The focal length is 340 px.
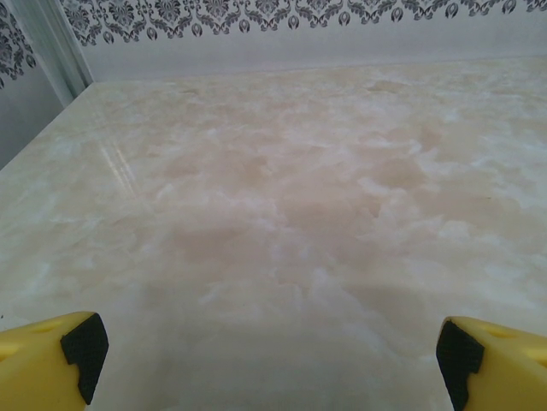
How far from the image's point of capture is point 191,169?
280mm

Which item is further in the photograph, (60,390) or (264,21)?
(264,21)

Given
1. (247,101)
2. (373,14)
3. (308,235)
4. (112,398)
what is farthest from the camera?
(373,14)

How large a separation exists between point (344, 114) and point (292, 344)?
0.227 m

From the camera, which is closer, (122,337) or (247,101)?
(122,337)

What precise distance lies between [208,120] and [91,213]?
146 mm

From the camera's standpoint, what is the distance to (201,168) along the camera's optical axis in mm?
280

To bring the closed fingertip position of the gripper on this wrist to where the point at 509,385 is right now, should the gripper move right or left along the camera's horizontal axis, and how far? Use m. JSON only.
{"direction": "right", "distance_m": 0.048}

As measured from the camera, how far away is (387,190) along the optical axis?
23.9 centimetres

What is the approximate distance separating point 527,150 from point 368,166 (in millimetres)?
122

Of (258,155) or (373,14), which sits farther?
(373,14)

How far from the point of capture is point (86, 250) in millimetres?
226

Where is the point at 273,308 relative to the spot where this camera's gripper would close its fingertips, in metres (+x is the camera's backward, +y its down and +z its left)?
(-0.088, 0.020, -0.003)

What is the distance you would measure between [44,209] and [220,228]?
0.486 feet

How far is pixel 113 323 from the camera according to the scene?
18.5cm

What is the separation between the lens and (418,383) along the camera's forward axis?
0.487 feet

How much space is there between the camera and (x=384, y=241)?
0.678ft

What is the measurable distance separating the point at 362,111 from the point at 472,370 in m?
0.276

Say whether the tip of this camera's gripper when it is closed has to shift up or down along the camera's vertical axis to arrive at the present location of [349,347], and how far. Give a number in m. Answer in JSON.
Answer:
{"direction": "down", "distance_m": 0.033}

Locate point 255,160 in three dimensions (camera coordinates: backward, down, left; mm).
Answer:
(-281, -40, 11)

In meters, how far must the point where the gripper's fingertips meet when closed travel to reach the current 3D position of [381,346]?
0.093

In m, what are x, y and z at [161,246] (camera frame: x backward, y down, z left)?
(-0.223, 0.025, 0.070)

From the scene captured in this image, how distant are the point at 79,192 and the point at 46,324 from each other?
0.719ft

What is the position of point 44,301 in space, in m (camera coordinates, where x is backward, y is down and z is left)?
(-0.200, 0.056, 0.134)

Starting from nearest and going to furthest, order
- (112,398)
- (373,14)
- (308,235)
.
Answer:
(112,398), (308,235), (373,14)

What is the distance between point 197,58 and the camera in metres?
0.441

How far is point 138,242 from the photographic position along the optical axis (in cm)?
22.7
